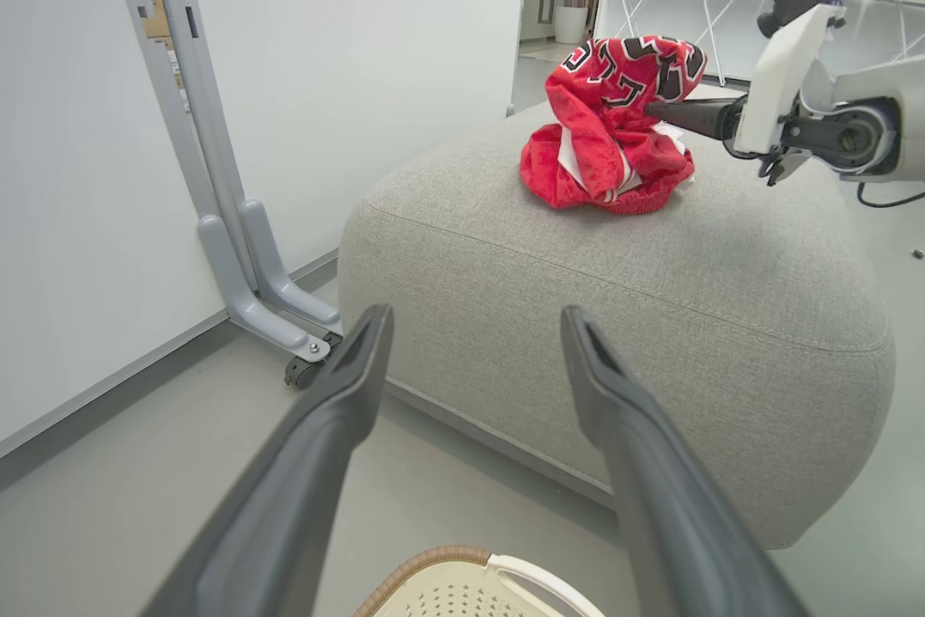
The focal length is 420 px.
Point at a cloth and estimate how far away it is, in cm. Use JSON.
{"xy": [606, 160], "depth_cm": 35.7}
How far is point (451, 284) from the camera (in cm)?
41.1
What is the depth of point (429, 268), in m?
0.420
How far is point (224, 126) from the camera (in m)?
0.587
